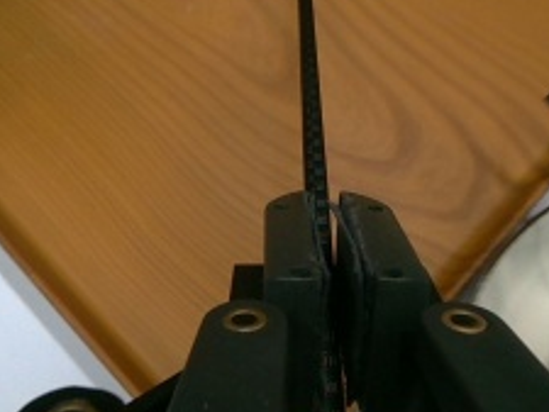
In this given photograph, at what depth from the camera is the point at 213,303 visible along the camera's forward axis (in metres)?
0.18

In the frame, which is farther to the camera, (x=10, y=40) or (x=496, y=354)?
(x=10, y=40)

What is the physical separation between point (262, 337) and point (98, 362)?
0.12 m

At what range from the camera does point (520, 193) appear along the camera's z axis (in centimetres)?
19.3

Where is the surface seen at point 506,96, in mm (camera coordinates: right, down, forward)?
(93, -44, 212)

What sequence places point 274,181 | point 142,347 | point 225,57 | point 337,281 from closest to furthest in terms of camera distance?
point 337,281 → point 142,347 → point 274,181 → point 225,57

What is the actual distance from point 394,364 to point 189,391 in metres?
0.03

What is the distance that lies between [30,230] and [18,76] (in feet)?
0.22

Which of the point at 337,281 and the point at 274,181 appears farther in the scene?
the point at 274,181

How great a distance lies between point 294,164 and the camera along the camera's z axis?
0.20 meters

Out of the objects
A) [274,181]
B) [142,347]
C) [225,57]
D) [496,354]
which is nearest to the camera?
[496,354]

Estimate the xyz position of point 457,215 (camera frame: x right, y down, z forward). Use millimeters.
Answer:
(66, 4, 190)

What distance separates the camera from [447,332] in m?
0.07

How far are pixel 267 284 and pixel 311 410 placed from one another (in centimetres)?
2.1

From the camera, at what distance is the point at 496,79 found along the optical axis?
216mm

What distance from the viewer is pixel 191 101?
20.9 cm

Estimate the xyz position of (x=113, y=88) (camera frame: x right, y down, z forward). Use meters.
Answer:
(-0.064, -0.046, 0.210)

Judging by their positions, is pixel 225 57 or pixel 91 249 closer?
pixel 91 249

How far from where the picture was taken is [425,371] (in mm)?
69

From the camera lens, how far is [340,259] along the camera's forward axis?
3.71 inches

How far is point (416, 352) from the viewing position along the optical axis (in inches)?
2.88

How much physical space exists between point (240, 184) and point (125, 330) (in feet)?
0.21

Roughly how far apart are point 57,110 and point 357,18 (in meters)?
0.13
